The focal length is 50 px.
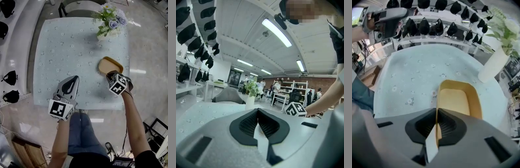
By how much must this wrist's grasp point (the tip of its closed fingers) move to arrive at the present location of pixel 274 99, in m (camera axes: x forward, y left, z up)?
(2.654, -0.871, -0.845)

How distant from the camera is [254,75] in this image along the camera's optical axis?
5.067 meters

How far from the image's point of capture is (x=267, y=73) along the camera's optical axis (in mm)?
5008

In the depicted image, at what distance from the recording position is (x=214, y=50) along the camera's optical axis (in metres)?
0.940

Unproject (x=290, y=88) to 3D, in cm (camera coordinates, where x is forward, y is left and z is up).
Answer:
(376.9, -245.8, -33.2)

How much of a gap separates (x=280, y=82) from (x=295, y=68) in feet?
6.107

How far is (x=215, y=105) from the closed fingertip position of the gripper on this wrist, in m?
0.466

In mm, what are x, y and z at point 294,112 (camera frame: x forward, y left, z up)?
(164, -142, -114)

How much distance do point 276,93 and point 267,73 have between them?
2755 mm

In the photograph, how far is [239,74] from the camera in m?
4.525

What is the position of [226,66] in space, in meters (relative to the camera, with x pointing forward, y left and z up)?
(3.893, 3.069, 1.622)

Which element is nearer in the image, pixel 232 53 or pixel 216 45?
pixel 216 45

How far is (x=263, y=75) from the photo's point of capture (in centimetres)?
510.8

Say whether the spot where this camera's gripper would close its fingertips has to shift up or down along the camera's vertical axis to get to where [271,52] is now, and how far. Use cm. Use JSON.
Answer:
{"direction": "up", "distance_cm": 173.7}

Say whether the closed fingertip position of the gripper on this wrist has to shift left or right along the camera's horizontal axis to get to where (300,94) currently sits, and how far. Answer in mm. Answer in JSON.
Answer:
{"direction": "right", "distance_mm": 1716}

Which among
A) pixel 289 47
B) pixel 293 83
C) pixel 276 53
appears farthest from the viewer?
pixel 293 83

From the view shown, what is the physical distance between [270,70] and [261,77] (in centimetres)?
118.1

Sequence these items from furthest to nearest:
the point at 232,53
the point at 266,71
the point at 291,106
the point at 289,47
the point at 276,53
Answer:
the point at 266,71 → the point at 232,53 → the point at 276,53 → the point at 289,47 → the point at 291,106

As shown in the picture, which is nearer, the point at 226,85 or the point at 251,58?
the point at 226,85

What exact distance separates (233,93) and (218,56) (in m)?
4.689

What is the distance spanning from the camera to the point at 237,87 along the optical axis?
458.5cm

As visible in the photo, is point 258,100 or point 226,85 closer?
point 226,85

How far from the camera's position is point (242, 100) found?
2.677 ft

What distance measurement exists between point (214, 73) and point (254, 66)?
384.1 cm

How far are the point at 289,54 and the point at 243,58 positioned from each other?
297.6cm

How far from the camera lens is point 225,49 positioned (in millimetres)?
2418

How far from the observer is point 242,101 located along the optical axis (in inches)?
31.97
